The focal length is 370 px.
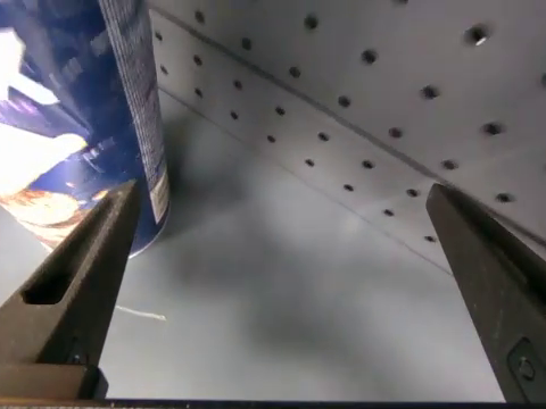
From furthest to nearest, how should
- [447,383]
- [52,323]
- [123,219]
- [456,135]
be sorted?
[447,383], [456,135], [123,219], [52,323]

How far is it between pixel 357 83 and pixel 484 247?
3.35 inches

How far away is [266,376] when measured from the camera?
0.595 feet

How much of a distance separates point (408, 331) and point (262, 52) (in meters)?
0.160

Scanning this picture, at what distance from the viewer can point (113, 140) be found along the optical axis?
0.122m

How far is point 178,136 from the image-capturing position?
0.739ft

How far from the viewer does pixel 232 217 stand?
209mm

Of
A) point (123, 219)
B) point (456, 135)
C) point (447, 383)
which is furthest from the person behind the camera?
point (447, 383)

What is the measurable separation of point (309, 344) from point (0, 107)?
164 millimetres

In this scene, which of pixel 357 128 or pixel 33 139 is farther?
pixel 357 128

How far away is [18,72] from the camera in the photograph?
0.307ft

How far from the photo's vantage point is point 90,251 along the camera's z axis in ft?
0.284

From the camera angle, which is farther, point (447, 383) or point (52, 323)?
point (447, 383)

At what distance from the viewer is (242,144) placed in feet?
0.741

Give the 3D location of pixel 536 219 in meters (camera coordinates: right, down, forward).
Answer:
(0.108, 0.006, 0.154)

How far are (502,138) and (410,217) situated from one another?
69 mm

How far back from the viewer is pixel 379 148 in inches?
6.71

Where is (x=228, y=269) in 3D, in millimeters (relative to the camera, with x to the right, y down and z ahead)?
(-24, 35, 198)

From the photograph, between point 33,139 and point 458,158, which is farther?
point 458,158

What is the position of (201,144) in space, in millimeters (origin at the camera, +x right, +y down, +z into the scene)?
(-43, -36, 224)

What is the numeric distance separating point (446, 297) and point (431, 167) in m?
0.086

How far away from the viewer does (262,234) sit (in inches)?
8.16
